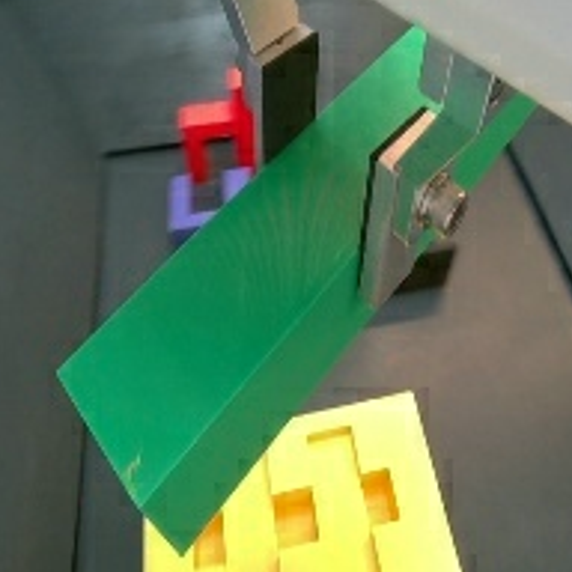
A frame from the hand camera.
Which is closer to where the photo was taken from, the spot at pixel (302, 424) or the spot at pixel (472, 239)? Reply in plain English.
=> Of the two, the spot at pixel (302, 424) and the spot at pixel (472, 239), the one nearest the camera is the spot at pixel (302, 424).
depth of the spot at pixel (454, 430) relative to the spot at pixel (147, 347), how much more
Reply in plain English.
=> Depth-wise, the spot at pixel (454, 430) exceeds the spot at pixel (147, 347) by 31.4 centimetres.
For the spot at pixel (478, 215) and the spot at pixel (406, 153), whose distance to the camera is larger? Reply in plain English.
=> Out of the spot at pixel (478, 215) and the spot at pixel (406, 153), the one further from the camera is the spot at pixel (478, 215).
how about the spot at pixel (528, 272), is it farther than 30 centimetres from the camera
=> Yes.
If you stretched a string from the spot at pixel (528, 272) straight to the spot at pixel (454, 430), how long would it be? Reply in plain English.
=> The direct distance between the spot at pixel (528, 272) and the spot at pixel (454, 430) works out to 19.0 centimetres.
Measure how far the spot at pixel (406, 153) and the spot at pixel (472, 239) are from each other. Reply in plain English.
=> Straight-line distance, the spot at pixel (406, 153) to the spot at pixel (472, 239): 48.0 centimetres.
